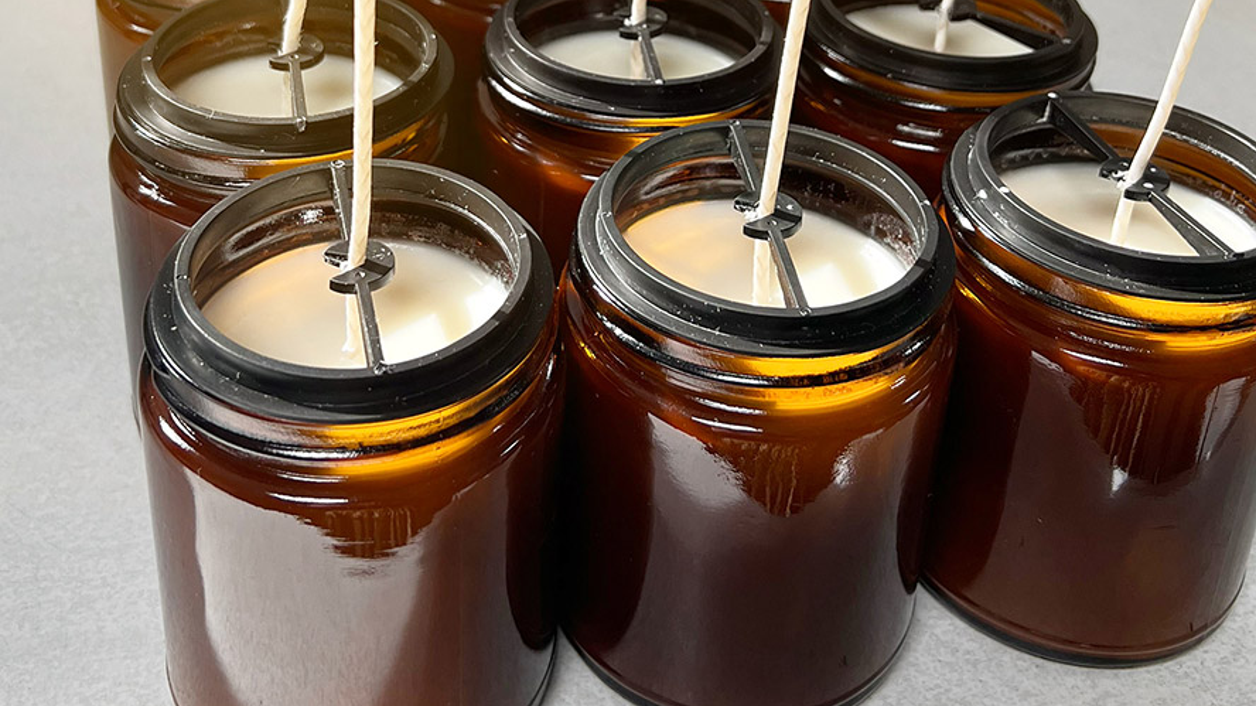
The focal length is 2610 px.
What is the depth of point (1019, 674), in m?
0.512
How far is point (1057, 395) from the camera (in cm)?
47.7
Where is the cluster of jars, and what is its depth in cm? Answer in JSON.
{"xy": [649, 330], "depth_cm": 44.4}
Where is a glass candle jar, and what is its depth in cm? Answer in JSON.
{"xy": [355, 512], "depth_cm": 42.7}
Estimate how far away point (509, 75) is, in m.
0.513
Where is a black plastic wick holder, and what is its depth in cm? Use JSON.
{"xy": [358, 273], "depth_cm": 45.1}
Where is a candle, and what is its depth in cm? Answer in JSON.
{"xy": [317, 313], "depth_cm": 45.4}
